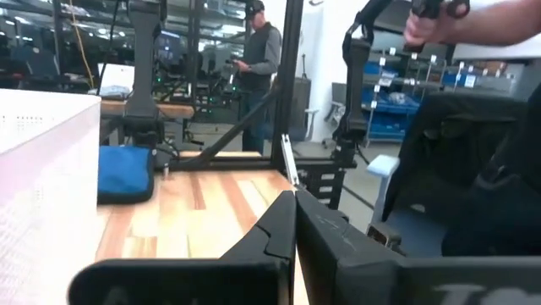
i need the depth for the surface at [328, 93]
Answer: About 424.6 cm.
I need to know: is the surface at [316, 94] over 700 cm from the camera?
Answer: No.
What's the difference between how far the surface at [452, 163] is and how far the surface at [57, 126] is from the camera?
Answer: The surface at [452, 163] is farther by 105.4 cm.
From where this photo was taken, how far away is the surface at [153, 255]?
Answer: I'd say 39.1 cm.
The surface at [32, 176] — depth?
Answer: Around 14.7 cm.
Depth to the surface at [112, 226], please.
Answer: The depth is 45.3 cm.
